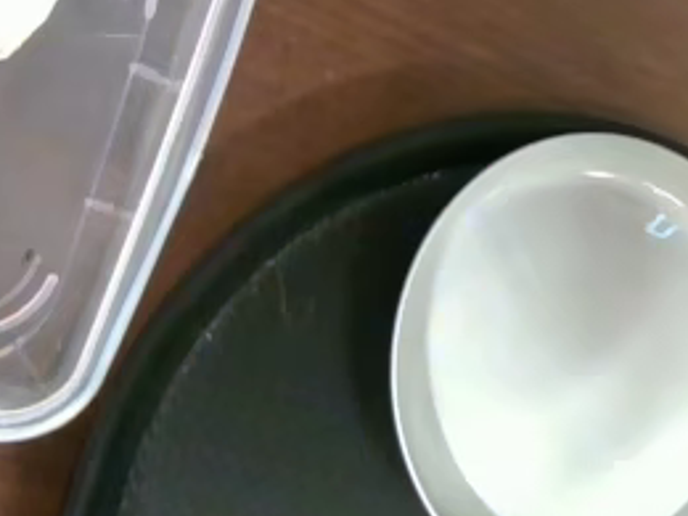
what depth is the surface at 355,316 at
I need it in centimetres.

roughly 31.8 centimetres

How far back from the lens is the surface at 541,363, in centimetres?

roughly 33.3 centimetres

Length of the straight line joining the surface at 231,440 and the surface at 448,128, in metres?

roughly 0.138 metres

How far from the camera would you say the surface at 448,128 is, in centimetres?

roughly 32.9 centimetres

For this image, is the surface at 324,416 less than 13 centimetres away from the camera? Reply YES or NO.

NO

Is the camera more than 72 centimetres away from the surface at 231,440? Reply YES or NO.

NO

